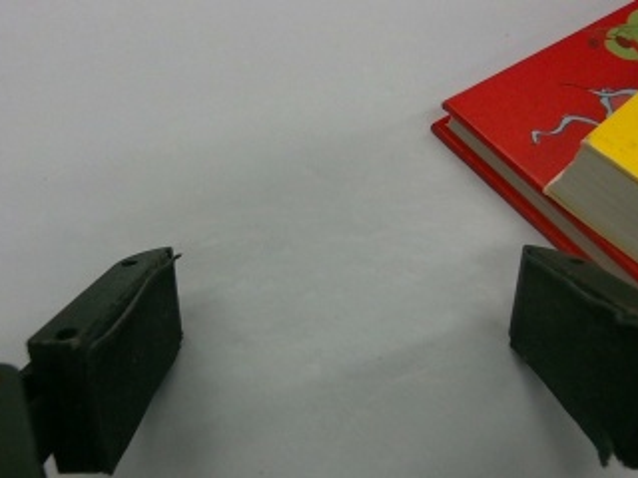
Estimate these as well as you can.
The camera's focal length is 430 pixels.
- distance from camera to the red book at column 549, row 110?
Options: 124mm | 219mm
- 124mm
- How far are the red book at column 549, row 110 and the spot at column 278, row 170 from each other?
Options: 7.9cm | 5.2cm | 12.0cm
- 7.9cm
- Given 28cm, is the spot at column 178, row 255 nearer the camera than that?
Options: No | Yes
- Yes
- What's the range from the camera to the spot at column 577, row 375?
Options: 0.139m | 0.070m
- 0.070m
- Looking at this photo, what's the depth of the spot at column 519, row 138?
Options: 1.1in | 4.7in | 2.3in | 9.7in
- 4.7in
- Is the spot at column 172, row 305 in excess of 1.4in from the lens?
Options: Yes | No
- Yes
